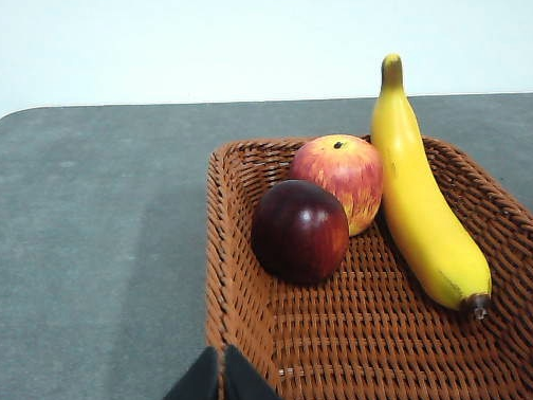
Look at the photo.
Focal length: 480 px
- depth of the dark red-purple fruit
A) 29cm
B) 17cm
- A)
- I'd like to know the width of the dark red-purple fruit.
A) 6cm
B) 4cm
- A)
